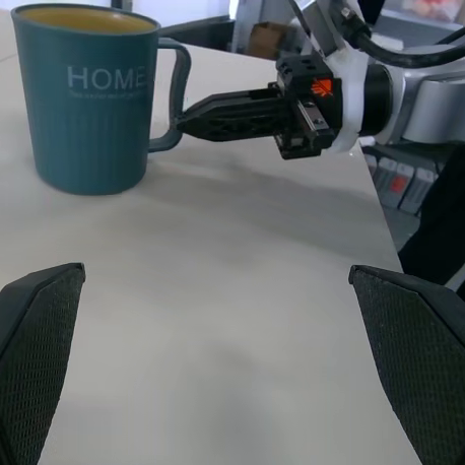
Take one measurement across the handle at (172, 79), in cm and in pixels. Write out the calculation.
True size ~ 7.3 cm
Edge pixels: (165, 151), (176, 40)
Apparent size = sqrt((176 - 165)**2 + (151 - 40)**2) = 112 px
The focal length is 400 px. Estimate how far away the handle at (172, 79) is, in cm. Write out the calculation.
Depth = focal length * true size / apparent size = 400 * 7.3 / 112 = 26.1 cm
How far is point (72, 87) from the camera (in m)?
0.204
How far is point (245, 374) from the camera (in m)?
0.167
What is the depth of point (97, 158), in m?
0.235
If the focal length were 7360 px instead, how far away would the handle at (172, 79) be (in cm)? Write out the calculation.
Depth = focal length * true size / apparent size = 7360 * 7.3 / 112 = 479.7 cm
